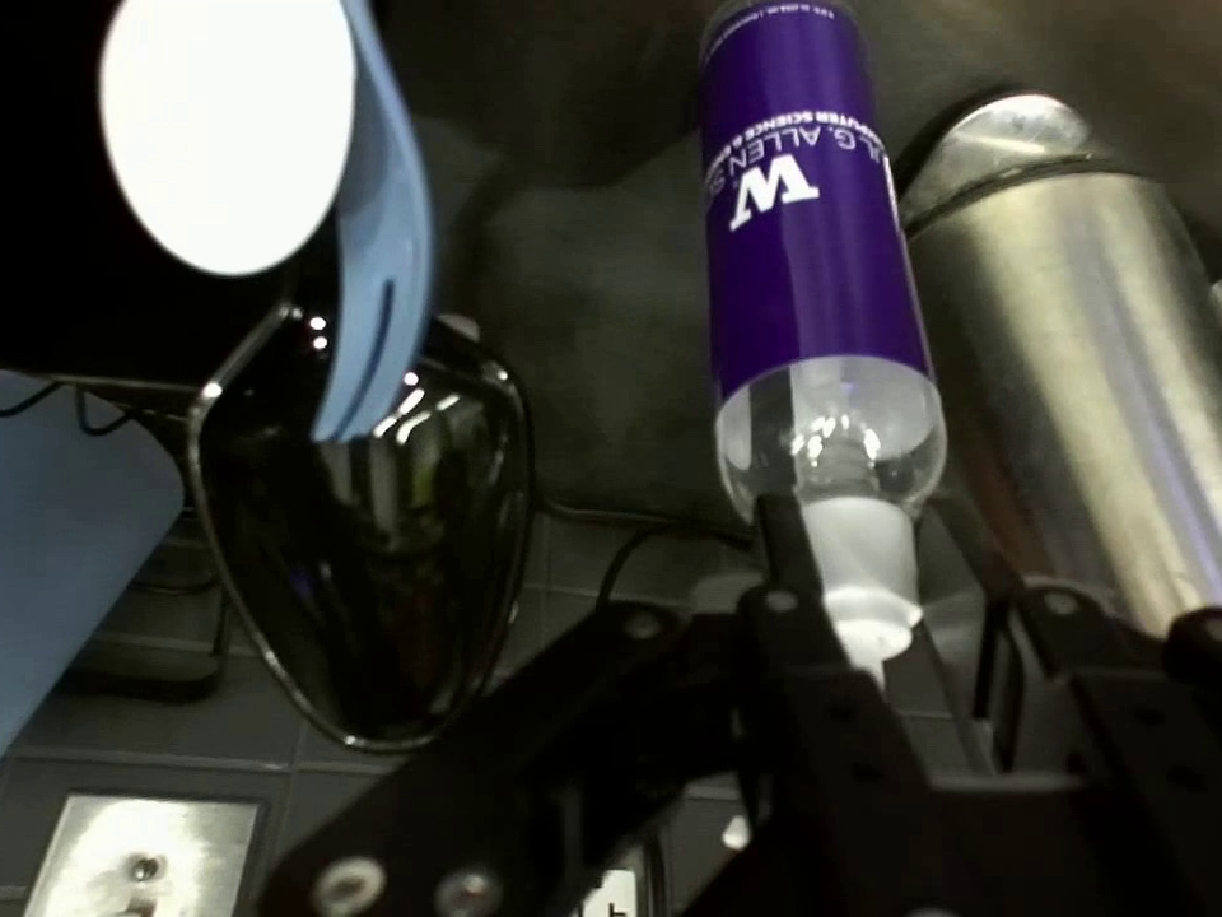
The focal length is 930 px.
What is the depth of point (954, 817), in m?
0.087
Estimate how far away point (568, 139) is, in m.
0.328
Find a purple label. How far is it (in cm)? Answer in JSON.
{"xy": [806, 191], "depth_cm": 19.7}
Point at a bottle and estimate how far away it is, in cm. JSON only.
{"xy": [824, 293], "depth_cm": 18.4}
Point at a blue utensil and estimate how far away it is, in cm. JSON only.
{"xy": [379, 293], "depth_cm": 14.0}
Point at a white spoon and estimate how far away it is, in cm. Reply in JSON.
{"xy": [225, 126], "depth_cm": 12.9}
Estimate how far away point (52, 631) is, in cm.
30.2
